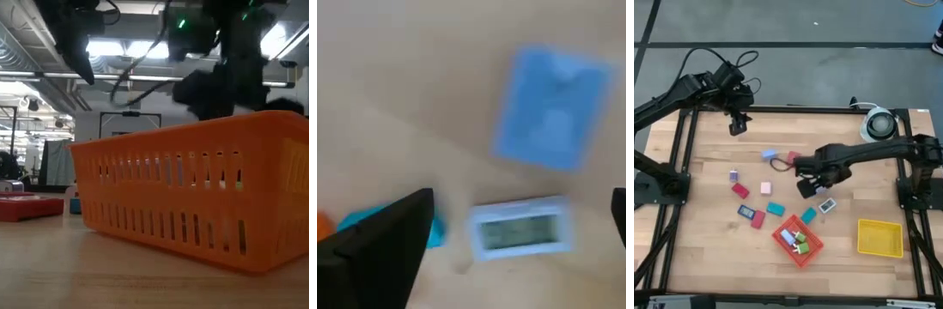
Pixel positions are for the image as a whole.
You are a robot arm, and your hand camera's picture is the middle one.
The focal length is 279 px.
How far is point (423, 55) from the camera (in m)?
0.148
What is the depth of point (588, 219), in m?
0.185
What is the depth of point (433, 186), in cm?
17.9
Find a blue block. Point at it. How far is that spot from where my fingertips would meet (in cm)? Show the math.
Where the fingertips would meet: at (527, 200), depth ~ 10.9 cm
Blue block: at (552, 106), depth ~ 12.9 cm
Ahead = object depth - fingertip depth = 12.9 - 10.9 = 2.0 cm
Right of the fingertips ~ 1.4 cm
Down from the fingertips ~ -4.0 cm
Total distance = sqrt(ahead**2 + right**2 + down**2) = sqrt(2.0**2 + 1.4**2 + (-4.0)**2) = 4.7 cm
